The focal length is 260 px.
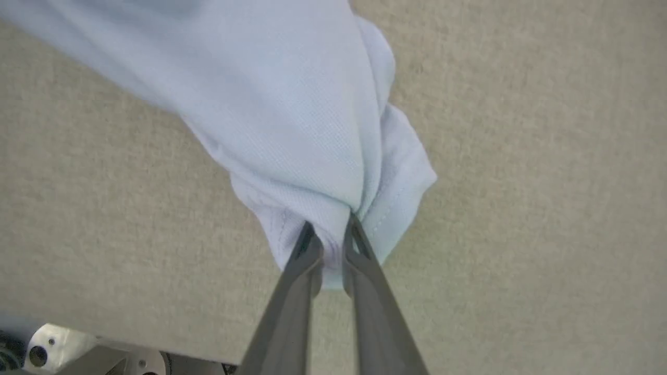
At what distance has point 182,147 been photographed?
0.11m

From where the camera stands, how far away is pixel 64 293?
12.3cm

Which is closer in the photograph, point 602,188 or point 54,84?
point 54,84

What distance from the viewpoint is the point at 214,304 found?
5.09 inches

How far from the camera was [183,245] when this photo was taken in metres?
0.12

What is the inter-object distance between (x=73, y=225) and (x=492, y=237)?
20.4cm

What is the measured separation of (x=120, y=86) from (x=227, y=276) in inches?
3.82

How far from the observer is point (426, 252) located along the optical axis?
13.0 centimetres

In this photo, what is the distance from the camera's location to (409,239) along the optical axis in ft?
0.42

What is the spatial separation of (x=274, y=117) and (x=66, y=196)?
10.7 centimetres

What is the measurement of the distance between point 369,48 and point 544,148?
0.10 meters

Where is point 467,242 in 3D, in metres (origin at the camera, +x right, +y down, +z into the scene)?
(0.069, 0.028, 0.129)

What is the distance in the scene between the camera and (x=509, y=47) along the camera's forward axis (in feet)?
0.40

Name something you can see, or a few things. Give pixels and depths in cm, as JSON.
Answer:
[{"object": "garment", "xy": [292, 104], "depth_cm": 9.5}]

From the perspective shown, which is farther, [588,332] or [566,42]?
[588,332]

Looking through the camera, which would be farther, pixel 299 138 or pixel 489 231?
pixel 489 231

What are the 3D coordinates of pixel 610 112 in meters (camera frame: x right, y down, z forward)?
(0.155, -0.042, 0.133)

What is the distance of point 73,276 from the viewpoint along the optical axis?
0.398 feet
